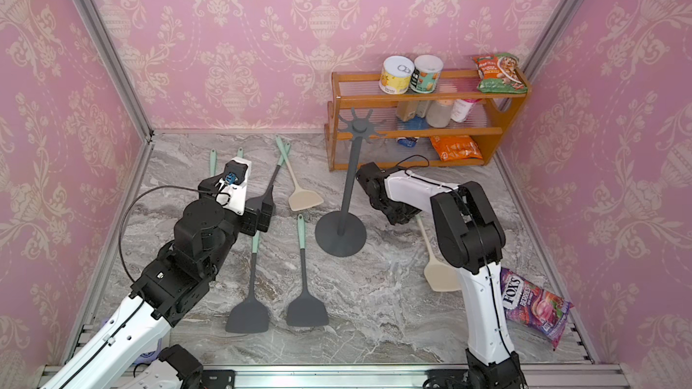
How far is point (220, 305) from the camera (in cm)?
86.9
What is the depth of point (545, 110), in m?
1.010
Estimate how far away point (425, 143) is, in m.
1.184
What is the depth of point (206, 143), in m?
1.198
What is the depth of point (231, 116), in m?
1.216
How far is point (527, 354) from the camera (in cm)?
79.8
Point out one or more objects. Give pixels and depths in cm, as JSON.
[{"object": "mint grey ladle", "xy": [250, 315], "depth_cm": 85.5}, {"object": "mint grey solid spatula", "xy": [308, 310], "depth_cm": 83.5}, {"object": "yellow pineapple can", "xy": [395, 79], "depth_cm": 87.7}, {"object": "white pink bottle", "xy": [462, 106], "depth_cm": 98.5}, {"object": "pink lid white jar", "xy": [439, 113], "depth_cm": 101.0}]
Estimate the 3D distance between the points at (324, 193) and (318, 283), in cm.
27.1
